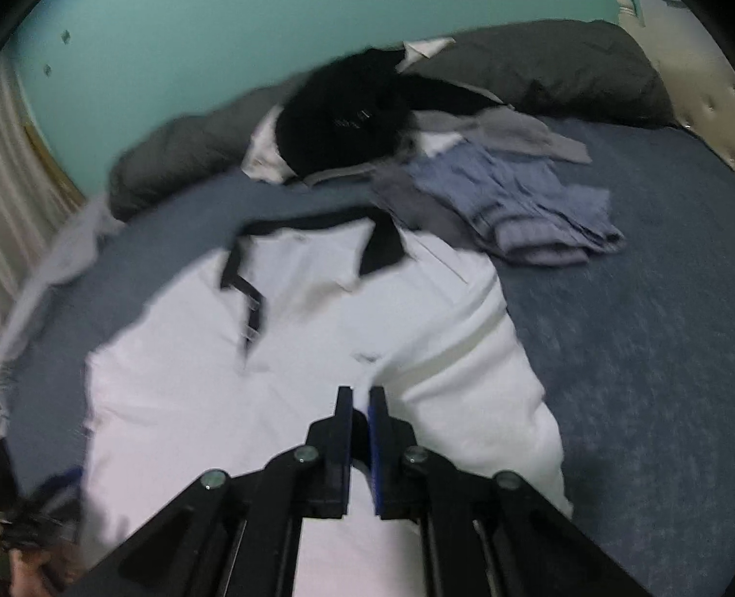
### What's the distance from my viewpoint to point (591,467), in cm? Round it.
~14 cm

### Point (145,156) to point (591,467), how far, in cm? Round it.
~125 cm

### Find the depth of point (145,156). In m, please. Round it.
~0.73 m

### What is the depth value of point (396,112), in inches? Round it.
~19 in

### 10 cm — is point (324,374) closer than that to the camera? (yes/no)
No

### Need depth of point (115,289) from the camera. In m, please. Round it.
~0.51 m

